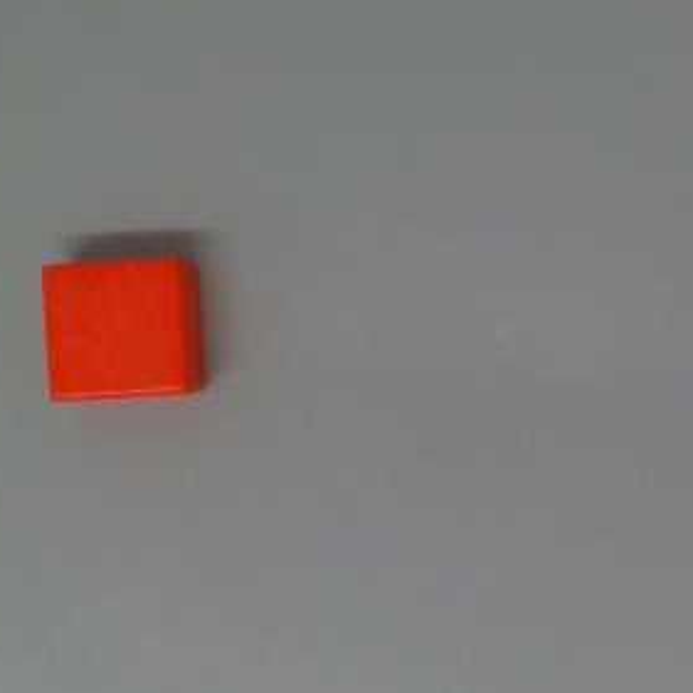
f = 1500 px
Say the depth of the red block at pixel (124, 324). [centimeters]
The red block at pixel (124, 324) is at a depth of 48.2 centimeters.
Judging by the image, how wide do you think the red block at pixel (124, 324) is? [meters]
A grasp on the red block at pixel (124, 324) requires a jaw opening of about 0.047 meters.
